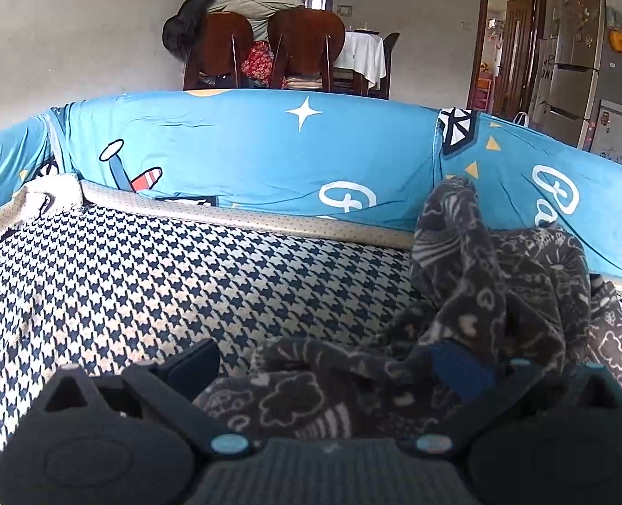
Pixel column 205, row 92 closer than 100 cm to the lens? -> yes
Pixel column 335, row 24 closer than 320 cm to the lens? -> yes
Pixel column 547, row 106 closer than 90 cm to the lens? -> no
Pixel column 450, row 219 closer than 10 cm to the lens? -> no
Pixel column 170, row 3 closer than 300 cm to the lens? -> yes
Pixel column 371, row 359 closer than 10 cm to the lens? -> no
